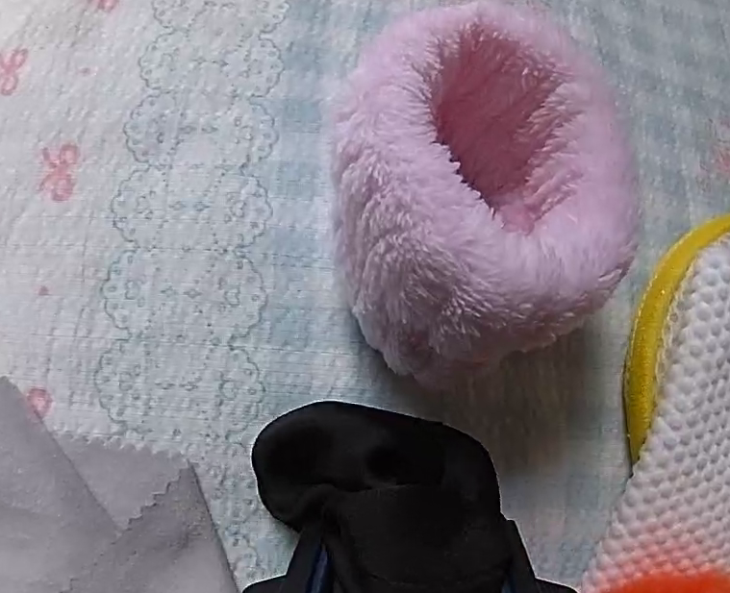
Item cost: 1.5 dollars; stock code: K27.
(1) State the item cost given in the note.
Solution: 1.5 dollars
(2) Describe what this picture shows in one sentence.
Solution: A fluffy pink item sits on a pale patterned cloth, with a grey zigzag-edged cloth, a black object and a yellow-edged white mesh item around it.
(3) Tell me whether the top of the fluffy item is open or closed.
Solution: The top of the fluffy item is open, showing a hollow inside.
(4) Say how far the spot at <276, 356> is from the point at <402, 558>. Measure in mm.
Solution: About 58mm.
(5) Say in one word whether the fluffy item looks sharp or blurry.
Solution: Sharp
